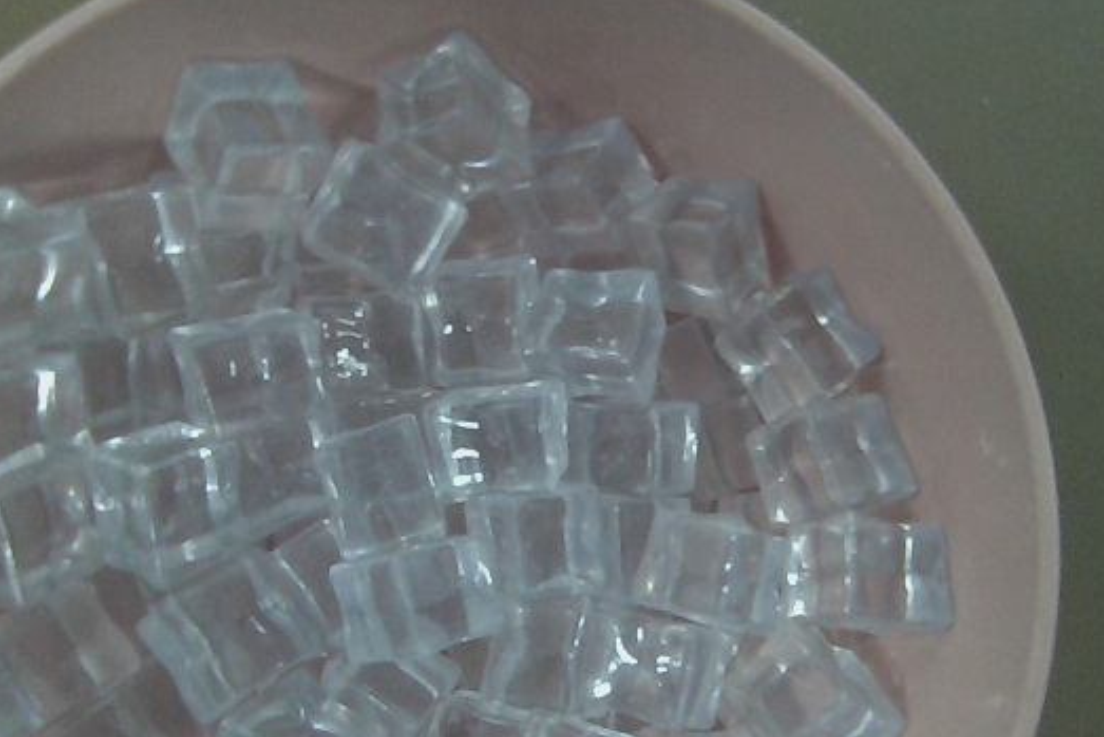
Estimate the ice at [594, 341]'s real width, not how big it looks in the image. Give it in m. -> roughly 0.029 metres
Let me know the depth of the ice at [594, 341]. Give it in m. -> Its depth is about 0.215 metres.
